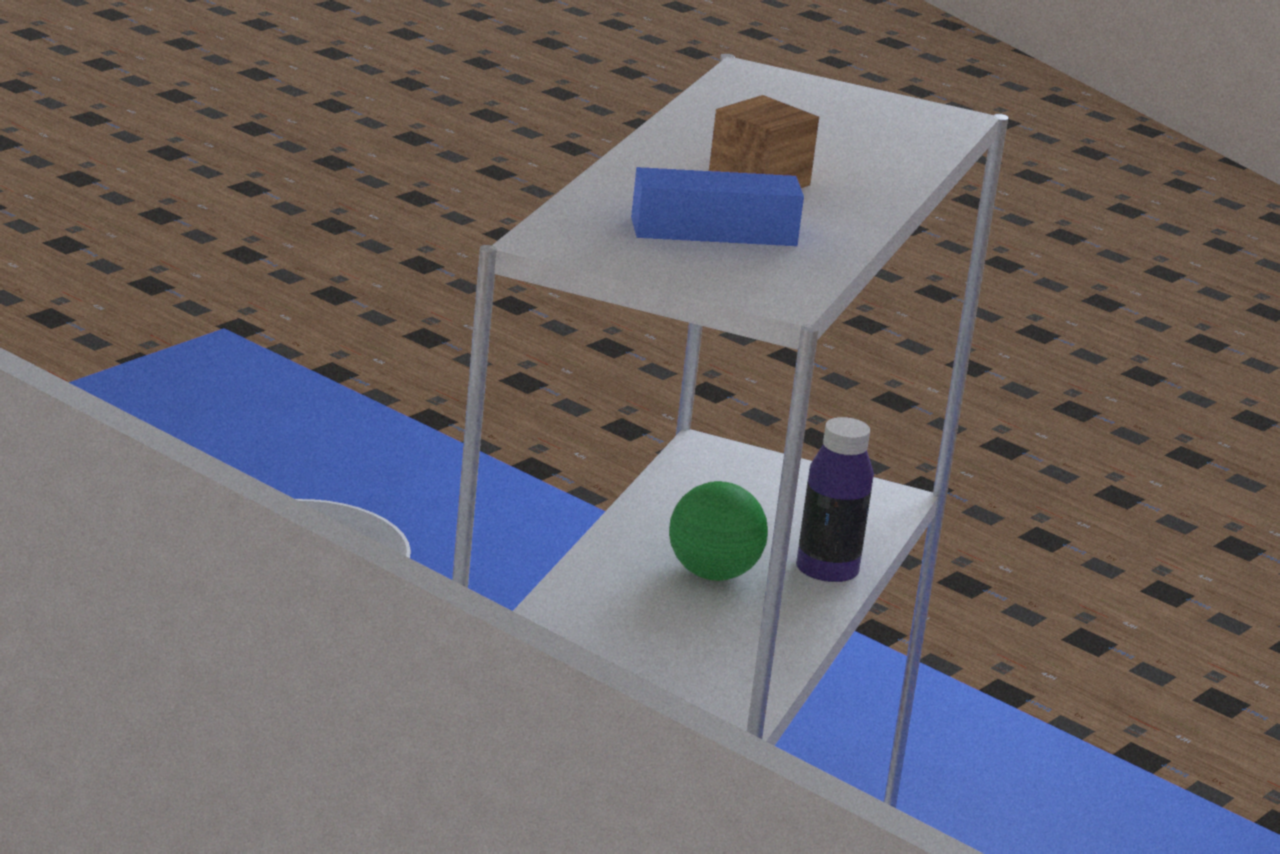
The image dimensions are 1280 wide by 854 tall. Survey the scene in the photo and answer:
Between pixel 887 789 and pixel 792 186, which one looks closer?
pixel 792 186

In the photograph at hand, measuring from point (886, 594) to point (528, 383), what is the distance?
832mm

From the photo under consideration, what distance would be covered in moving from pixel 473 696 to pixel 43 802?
42.8 cm

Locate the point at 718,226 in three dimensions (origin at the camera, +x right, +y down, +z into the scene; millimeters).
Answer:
(47, -120, 1812)

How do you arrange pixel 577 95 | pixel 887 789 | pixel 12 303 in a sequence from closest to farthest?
pixel 887 789, pixel 12 303, pixel 577 95

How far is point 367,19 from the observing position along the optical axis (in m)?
6.630

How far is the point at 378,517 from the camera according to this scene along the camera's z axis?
2.606 meters

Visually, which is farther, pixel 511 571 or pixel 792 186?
pixel 511 571

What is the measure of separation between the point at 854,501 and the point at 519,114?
4.231 m

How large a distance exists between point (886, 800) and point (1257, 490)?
2.781m

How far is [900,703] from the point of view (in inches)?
89.37

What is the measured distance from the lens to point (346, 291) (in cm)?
530.8

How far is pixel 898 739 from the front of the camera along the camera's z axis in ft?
7.483

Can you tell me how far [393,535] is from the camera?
2.593 metres

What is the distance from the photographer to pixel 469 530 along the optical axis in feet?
6.068

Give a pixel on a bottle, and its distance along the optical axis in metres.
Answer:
(836, 503), 2.033 metres

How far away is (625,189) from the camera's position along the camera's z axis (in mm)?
1878

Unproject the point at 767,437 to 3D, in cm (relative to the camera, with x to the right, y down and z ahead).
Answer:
(20.8, 1.7, 495.2)
